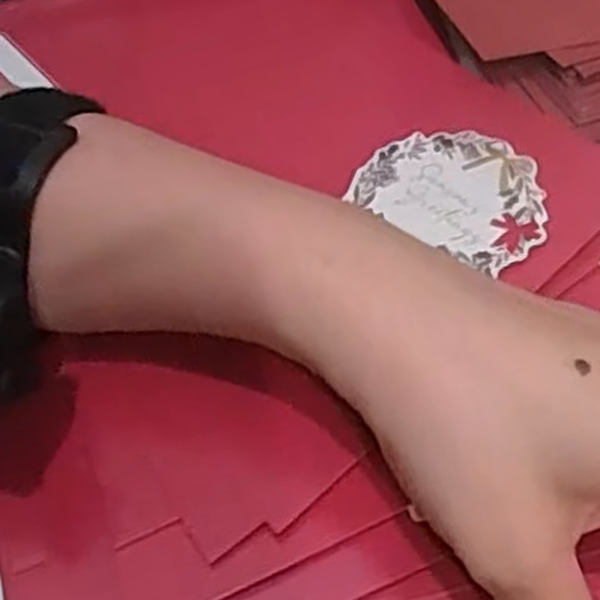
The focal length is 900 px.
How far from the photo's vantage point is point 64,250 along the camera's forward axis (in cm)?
25.3

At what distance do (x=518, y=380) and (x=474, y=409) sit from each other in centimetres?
1.3

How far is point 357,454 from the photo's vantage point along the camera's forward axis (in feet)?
0.879

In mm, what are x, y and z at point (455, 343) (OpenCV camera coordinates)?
(38, 10, 220)

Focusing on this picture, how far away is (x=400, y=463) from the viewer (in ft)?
0.729

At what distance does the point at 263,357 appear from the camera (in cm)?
27.7

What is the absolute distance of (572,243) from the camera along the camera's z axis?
29.9cm

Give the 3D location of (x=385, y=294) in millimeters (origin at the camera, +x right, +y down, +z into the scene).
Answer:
(22, -2, 227)

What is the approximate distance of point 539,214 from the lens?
0.302 m

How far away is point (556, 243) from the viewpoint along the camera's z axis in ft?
0.974

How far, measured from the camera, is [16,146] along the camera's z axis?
25.9 cm

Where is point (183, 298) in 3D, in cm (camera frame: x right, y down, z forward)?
(-3.1, -0.2, 24.7)

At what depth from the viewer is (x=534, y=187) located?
0.308 m
